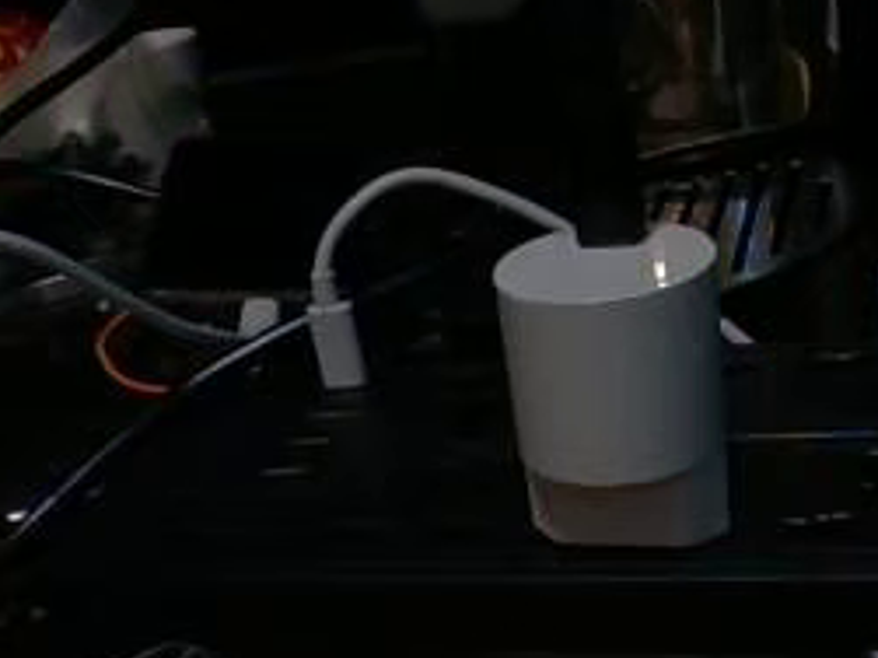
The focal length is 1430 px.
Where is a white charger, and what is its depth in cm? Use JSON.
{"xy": [613, 390], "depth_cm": 21.6}
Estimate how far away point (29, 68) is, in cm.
52.2
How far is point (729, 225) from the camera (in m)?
0.377
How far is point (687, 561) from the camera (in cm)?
23.0
